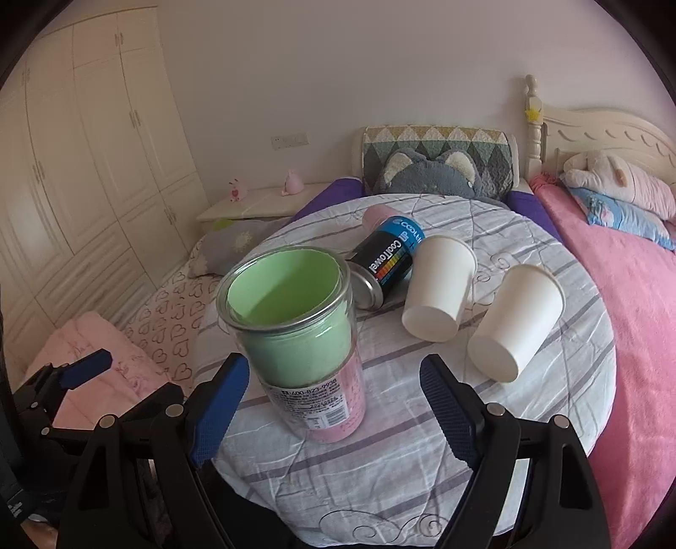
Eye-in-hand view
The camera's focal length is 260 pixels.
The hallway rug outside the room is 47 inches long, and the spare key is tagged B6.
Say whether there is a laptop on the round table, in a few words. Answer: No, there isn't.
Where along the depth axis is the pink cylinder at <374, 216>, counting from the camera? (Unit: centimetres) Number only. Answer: 34.3
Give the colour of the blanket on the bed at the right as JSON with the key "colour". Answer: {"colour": "pink"}
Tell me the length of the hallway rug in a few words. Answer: 47 inches
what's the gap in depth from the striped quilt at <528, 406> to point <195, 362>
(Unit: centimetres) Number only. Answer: 11.7
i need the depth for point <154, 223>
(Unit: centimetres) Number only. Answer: 151.3
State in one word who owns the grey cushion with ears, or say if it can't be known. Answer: Unknown
